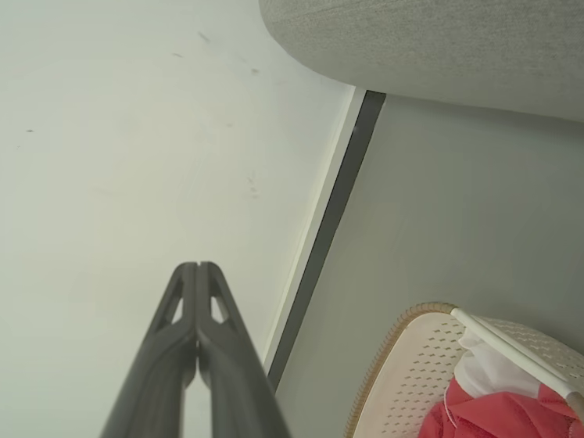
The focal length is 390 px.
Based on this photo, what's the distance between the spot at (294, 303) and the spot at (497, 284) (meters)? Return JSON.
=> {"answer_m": 0.404}
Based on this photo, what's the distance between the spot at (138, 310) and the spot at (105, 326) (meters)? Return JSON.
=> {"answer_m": 0.073}
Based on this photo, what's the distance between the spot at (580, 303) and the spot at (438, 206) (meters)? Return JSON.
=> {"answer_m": 0.215}
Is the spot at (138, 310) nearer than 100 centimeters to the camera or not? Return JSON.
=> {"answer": true}
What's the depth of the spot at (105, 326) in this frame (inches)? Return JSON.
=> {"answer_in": 26.6}
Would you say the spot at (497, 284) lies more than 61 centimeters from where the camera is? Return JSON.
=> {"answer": false}
